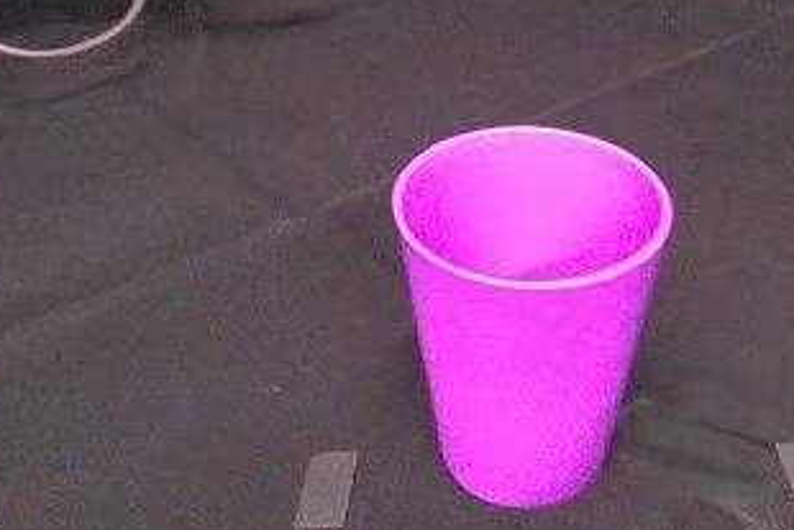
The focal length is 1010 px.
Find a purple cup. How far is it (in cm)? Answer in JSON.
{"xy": [536, 226], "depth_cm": 26.8}
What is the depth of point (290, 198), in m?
0.38
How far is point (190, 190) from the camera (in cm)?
37.8
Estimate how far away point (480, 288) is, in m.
0.21
